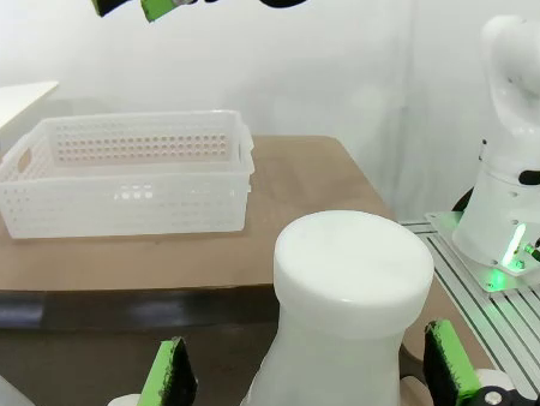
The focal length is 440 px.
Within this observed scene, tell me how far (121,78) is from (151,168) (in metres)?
0.631

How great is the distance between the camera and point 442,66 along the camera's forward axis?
1.221 metres

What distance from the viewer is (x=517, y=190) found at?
0.685 meters

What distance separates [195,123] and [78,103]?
679 mm

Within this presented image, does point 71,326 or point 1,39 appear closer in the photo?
point 71,326

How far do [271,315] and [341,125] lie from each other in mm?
1005

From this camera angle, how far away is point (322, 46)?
3.764ft

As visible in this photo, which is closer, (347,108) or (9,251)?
(9,251)

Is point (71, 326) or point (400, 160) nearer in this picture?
point (71, 326)

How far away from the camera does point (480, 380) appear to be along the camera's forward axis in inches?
3.90

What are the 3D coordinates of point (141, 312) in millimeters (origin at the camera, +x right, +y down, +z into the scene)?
(-102, 86, 326)

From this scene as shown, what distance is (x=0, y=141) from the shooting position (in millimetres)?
786

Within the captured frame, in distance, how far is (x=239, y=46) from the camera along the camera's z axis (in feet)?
3.646

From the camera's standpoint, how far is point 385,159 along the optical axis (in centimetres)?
134.8

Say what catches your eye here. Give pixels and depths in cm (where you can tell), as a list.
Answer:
- white basket (125, 169)
- tray (84, 312): 31.7 cm

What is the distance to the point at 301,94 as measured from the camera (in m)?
1.204

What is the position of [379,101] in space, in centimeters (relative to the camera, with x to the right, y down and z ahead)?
(32.6, -30.5, 125.2)

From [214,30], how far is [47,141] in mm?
657
